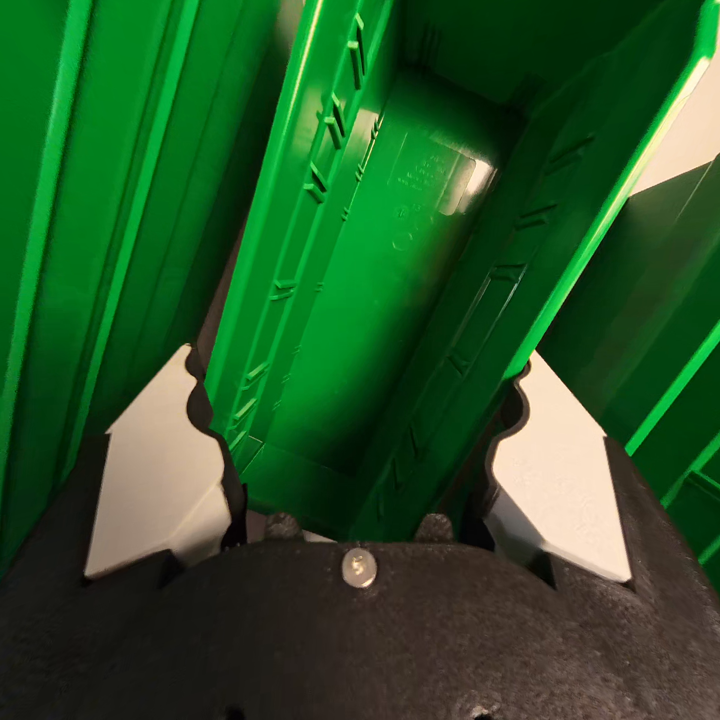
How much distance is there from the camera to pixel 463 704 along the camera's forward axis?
38 millimetres

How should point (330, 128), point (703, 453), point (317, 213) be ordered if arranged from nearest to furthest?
1. point (330, 128)
2. point (317, 213)
3. point (703, 453)

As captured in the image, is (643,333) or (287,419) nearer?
(643,333)

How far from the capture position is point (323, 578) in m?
0.049

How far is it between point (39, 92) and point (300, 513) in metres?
0.255

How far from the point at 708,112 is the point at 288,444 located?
32.2 centimetres

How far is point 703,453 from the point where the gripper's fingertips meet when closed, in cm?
20.1

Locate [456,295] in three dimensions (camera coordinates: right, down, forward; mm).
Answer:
(56, -37, 173)

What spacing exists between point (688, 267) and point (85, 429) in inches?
10.16

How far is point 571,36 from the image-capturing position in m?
0.117

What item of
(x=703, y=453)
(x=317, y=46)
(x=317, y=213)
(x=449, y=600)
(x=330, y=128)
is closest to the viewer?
(x=449, y=600)

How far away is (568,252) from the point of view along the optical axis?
98 millimetres

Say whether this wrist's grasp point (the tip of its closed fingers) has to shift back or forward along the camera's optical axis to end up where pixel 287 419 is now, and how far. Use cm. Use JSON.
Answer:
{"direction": "forward", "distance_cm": 7.5}

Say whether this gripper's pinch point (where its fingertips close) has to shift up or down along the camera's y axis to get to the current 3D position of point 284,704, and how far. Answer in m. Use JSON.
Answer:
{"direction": "down", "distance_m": 0.058}

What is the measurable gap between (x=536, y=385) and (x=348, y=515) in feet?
0.541

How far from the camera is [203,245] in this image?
0.501 ft

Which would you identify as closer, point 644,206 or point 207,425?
point 207,425

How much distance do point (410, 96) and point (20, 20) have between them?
0.169 metres

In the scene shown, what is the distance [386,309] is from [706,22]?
152 mm

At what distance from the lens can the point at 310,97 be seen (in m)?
0.100

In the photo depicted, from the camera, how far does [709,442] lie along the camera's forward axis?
16.5 centimetres

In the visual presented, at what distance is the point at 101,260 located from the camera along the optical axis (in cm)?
10.1

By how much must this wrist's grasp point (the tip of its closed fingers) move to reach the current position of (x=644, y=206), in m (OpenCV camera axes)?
(0.153, -0.067, 0.008)

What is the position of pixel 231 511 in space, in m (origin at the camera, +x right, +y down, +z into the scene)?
(-0.030, 0.036, 0.071)

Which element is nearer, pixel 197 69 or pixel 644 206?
pixel 197 69

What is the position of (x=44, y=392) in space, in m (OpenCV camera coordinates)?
(-0.110, 0.011, 0.105)

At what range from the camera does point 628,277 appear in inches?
5.89
